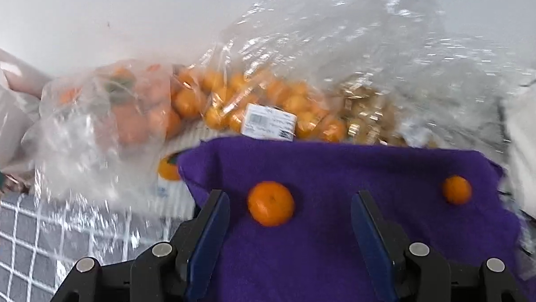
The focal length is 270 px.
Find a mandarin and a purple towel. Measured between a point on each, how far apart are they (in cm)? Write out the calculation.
Mandarin: at (271, 203), depth ~ 23.5 cm
Purple towel: at (339, 245), depth ~ 24.0 cm
Offset across the image ~ 7.7 cm
Depth offset = 24.0 - 23.5 = 0.5 cm
Distance = sqrt(offset across the image**2 + depth offset**2) = sqrt(7.7**2 + 0.5**2) = 7.7 cm
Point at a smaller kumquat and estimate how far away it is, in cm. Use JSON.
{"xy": [457, 189], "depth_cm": 26.2}
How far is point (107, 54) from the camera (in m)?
0.341
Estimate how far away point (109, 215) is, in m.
0.225
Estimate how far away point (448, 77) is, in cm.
32.8
